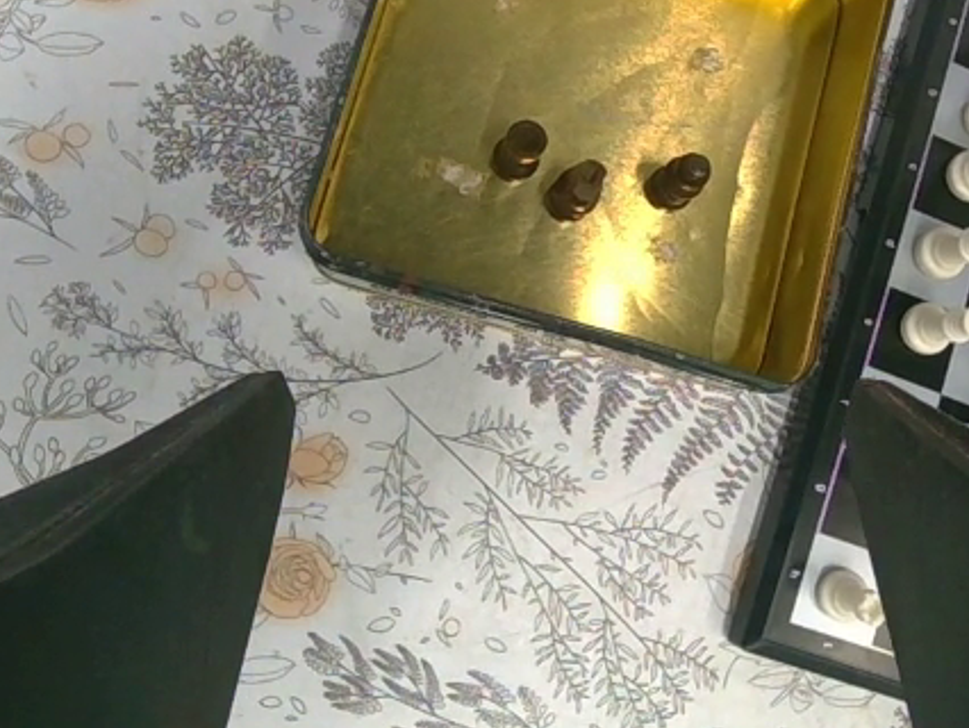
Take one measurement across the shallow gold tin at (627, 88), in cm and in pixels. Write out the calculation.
Actual span ≈ 17.8 cm
Endpoints: (374, 7), (855, 161)
Span in pixels = sqrt((855 - 374)^2 + (161 - 7)^2) = 505 px
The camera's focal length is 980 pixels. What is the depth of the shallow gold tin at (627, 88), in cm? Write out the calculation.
Depth = focal length * actual span / span in pixels = 980 * 17.8 / 505 = 34.5 cm
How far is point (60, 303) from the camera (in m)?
0.320
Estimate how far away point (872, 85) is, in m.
0.341
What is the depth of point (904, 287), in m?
0.366
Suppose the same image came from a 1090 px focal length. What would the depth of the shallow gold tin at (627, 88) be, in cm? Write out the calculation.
Depth = focal length * actual span / span in pixels = 1090 * 17.8 / 505 = 38.4 cm
